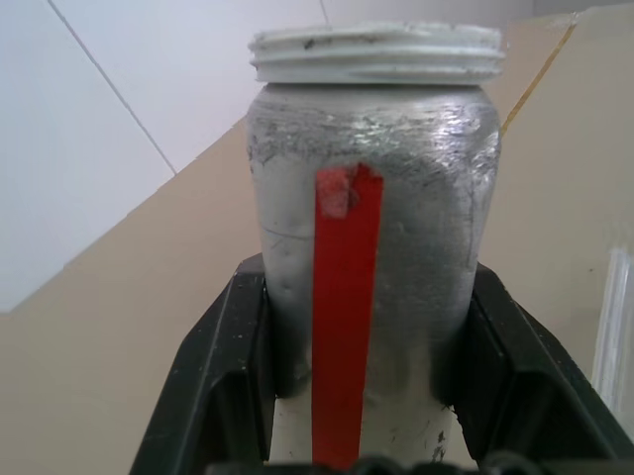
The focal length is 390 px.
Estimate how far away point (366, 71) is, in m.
0.055
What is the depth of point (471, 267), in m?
0.065
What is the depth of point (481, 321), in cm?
6.5
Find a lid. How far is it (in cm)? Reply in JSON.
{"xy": [372, 53], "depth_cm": 5.4}
